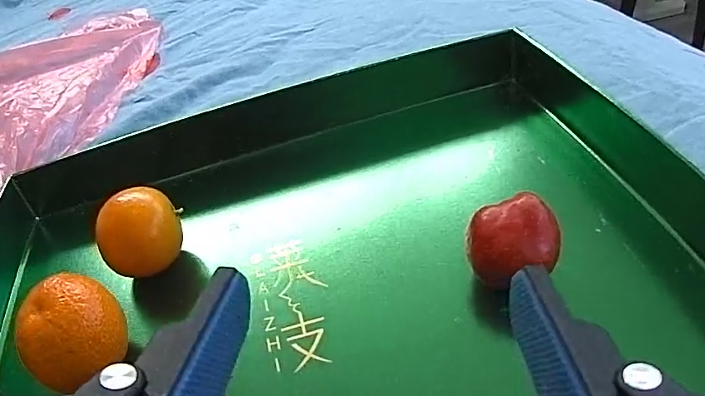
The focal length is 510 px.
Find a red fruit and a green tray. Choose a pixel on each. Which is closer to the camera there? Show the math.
Red fruit: pixel (512, 235), depth ≈ 15.8 cm
Green tray: pixel (341, 189), depth ≈ 23.2 cm
Comparison: 15.8 < 23.2
Closer to the camera: red fruit
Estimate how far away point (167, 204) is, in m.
0.200
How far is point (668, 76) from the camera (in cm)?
25.7
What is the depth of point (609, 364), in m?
0.077
